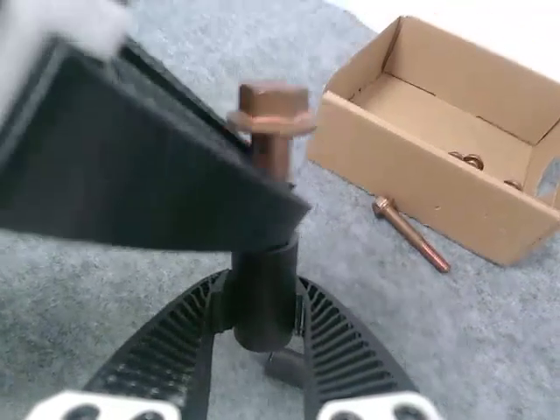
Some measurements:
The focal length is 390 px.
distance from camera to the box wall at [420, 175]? 0.296 meters
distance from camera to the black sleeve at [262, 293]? 0.115 meters
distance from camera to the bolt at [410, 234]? 0.307 meters
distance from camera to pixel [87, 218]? 0.050 meters
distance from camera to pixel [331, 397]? 0.081 meters
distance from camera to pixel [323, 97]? 0.297 meters
